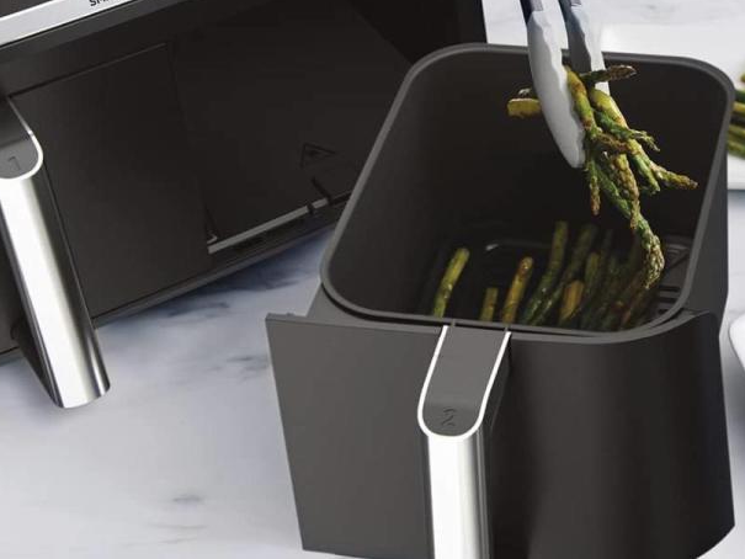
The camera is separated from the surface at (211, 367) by 1189 millimeters.
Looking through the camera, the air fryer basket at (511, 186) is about 1187 millimeters away.
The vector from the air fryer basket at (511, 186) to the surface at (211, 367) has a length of 183 millimeters.
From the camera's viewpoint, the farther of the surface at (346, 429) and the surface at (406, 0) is the surface at (406, 0).
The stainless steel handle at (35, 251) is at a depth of 1041 millimeters.
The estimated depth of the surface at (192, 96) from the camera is 1151 millimeters.
